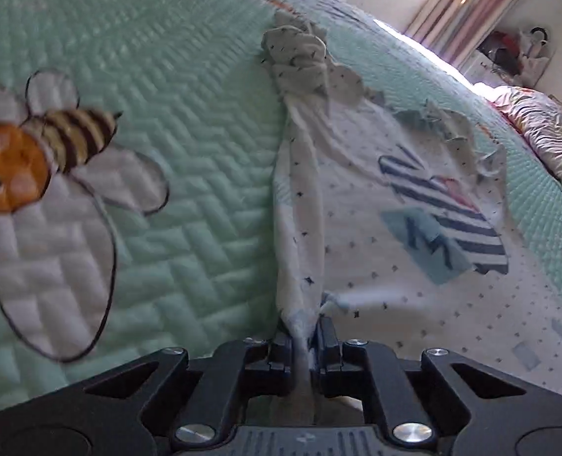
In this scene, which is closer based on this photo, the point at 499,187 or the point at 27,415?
the point at 27,415

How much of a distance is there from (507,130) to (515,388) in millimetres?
1369

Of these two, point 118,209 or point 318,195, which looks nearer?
point 118,209

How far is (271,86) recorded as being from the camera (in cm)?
32.5

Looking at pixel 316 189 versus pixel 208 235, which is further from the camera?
pixel 316 189

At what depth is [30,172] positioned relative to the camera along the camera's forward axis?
141 millimetres

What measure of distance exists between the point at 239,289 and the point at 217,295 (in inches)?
0.44

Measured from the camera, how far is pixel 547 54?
1946 millimetres

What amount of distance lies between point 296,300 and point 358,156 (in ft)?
0.55

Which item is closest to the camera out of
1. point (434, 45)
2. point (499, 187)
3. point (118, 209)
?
point (118, 209)

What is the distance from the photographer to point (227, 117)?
253mm

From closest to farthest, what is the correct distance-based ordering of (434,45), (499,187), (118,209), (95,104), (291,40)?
(118,209) → (95,104) → (291,40) → (499,187) → (434,45)

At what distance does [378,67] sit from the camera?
62.6cm

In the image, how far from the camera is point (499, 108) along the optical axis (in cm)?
144.9

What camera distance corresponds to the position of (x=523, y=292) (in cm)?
27.8

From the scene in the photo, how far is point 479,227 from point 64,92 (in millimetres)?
359

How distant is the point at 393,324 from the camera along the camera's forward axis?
181mm

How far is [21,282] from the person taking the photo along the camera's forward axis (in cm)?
10.9

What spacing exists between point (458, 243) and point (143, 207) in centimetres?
23.3

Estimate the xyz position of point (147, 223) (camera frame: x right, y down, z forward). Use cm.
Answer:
(-6.0, -0.2, 15.9)

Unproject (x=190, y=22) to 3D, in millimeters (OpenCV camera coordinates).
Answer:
(-103, -228, 359)

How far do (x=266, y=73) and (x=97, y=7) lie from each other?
19.4 cm

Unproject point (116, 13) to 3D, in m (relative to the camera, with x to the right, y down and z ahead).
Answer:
(-0.169, -0.215, 0.300)
